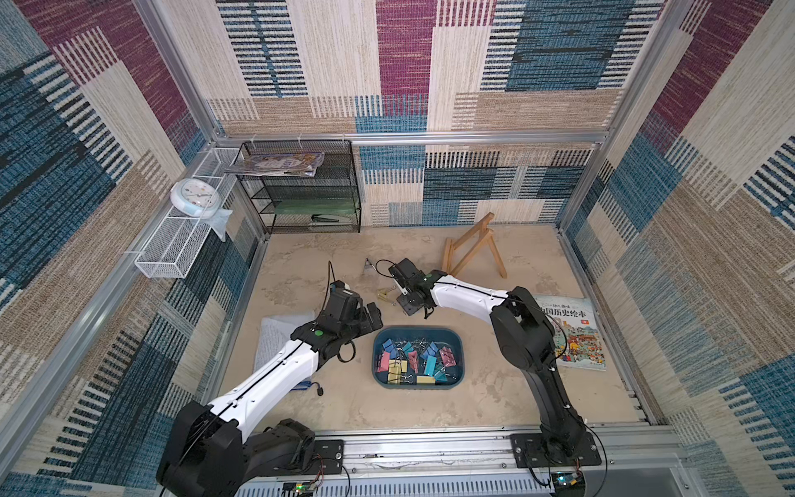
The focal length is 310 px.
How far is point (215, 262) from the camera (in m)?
0.96
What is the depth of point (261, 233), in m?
1.23
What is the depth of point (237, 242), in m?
1.09
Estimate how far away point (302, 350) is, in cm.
55.8
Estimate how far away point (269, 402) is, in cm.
48.0
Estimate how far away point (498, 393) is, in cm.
84.4
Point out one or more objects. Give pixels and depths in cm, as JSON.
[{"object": "pink binder clip", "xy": [446, 352], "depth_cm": 88.2}]
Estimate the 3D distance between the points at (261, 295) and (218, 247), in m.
0.20
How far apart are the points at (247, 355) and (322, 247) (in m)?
0.44
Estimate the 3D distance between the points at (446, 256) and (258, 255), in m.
0.72
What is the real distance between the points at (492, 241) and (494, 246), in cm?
2.6
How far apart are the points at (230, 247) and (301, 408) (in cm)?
57.3
